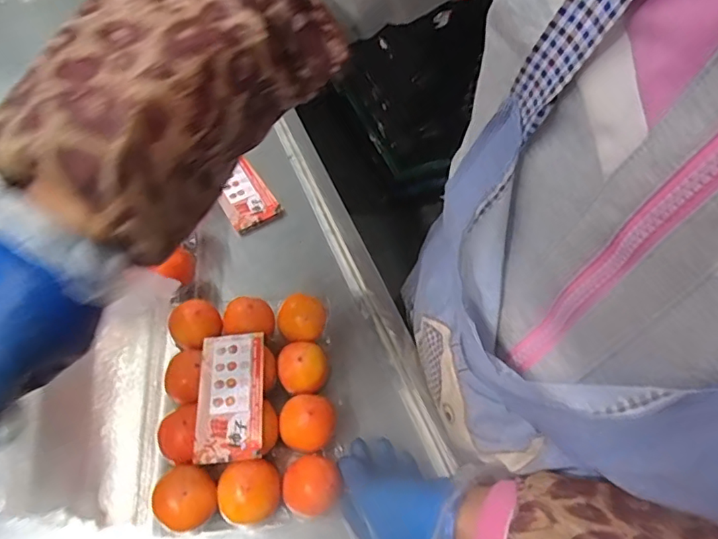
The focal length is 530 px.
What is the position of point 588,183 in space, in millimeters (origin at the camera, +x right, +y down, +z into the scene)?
(90, -34, 205)

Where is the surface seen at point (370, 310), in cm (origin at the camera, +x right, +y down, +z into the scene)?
(1.1, 4.0, 51.4)

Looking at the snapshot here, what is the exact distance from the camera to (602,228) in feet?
0.664

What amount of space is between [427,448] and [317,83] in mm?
314

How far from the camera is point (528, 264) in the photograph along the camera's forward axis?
9.71 inches

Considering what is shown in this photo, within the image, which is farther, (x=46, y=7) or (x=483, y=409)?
(x=46, y=7)

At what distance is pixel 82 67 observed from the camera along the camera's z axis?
0.256 metres

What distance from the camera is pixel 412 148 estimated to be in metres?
1.416

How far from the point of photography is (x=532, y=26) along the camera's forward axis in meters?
0.212

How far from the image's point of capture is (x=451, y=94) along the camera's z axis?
1.293 meters

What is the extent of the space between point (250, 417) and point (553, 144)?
29.5cm

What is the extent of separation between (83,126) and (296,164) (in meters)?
0.382

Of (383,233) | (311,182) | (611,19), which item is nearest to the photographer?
(611,19)

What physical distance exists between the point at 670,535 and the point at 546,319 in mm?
142

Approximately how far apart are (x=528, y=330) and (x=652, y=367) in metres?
0.067

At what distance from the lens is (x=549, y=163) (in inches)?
8.79

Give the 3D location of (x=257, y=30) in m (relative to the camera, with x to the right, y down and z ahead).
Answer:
(-0.056, -0.133, 0.293)

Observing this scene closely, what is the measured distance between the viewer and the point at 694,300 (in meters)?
0.179

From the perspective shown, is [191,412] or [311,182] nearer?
[191,412]

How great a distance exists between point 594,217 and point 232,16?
0.728ft

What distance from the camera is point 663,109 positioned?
175 millimetres

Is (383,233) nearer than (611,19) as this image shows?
No

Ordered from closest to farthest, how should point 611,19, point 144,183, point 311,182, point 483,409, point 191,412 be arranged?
point 611,19 < point 144,183 < point 483,409 < point 191,412 < point 311,182
